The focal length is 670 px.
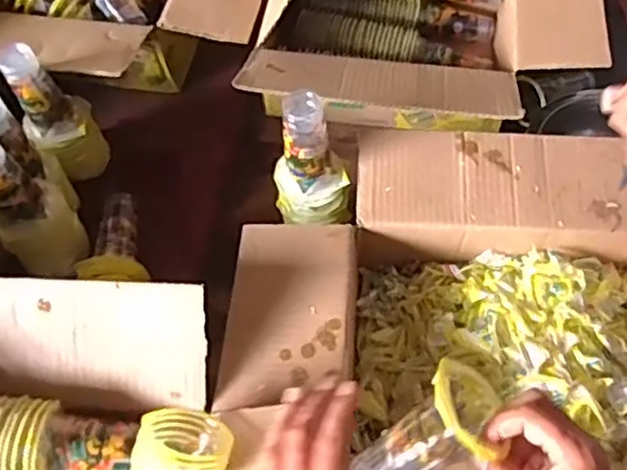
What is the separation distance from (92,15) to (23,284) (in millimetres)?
460

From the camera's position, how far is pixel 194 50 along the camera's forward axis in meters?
0.993

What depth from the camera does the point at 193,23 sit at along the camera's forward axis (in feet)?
2.924

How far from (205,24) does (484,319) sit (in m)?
0.525

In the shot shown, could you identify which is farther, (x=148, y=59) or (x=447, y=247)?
(x=148, y=59)

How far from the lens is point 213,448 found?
0.582 metres

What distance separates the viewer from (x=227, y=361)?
0.660m

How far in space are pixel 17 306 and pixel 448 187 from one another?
1.428 ft

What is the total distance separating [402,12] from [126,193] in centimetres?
46.8

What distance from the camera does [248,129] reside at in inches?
36.23

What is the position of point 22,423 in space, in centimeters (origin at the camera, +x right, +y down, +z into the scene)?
(-23.8, 15.5, 59.4)

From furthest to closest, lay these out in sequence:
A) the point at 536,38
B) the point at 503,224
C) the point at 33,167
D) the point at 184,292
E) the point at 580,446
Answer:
the point at 536,38 → the point at 33,167 → the point at 503,224 → the point at 184,292 → the point at 580,446

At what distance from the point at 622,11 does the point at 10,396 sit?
39.64 inches

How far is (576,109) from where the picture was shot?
2.869ft

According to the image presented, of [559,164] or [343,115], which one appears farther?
[343,115]

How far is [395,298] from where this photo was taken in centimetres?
75.8

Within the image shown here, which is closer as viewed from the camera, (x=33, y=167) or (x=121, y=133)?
(x=33, y=167)

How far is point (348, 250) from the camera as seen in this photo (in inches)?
27.53

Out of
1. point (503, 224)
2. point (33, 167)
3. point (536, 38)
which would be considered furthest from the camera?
point (536, 38)

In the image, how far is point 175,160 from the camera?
36.38 inches

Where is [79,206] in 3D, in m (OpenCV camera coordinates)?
(-0.294, -0.038, 0.890)

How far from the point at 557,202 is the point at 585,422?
0.762ft

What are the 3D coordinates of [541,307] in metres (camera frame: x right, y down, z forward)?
(0.243, 0.078, 0.696)
